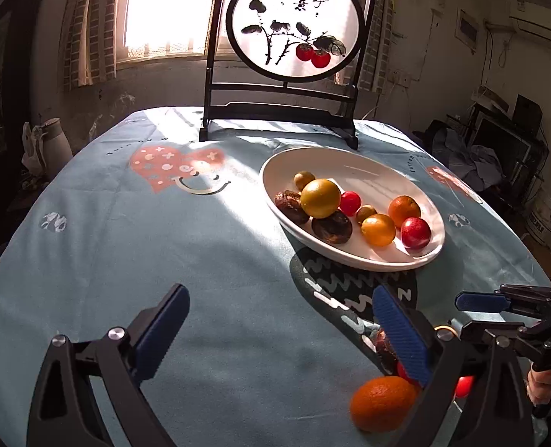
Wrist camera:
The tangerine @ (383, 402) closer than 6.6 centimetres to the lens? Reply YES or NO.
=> NO
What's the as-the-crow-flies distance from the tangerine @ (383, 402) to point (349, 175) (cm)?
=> Straight line: 34.1 centimetres.
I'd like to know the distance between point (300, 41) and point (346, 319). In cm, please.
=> Somewhere around 52.6 centimetres.
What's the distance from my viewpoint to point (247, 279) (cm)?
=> Close to 20.4 centimetres.
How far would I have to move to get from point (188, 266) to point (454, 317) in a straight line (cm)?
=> ~28.1 centimetres
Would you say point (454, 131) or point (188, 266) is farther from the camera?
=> That's point (454, 131).
